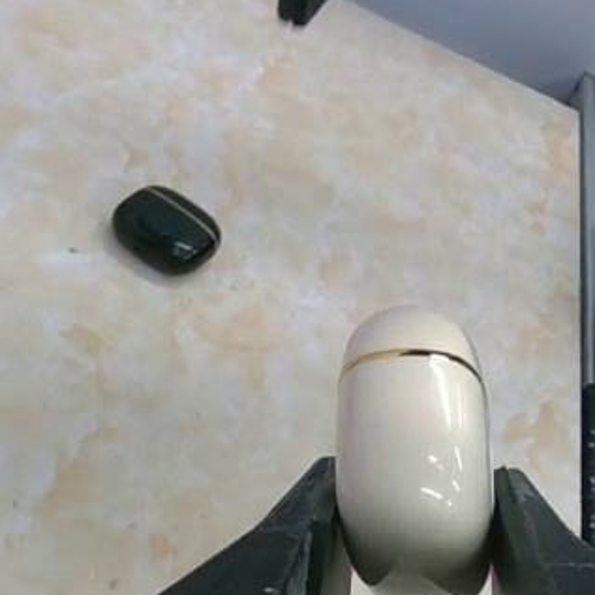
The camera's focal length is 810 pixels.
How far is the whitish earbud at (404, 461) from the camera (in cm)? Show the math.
Physical span ≈ 2.2 cm
Edges: (336, 461), (490, 461)
Apparent span = 490 − 336 = 154 px
Distance = focal length × physical span / apparent span = 810 × 2.2 / 154 = 11.6 cm
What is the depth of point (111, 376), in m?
0.387
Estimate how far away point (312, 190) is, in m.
0.522
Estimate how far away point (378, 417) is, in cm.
11.1
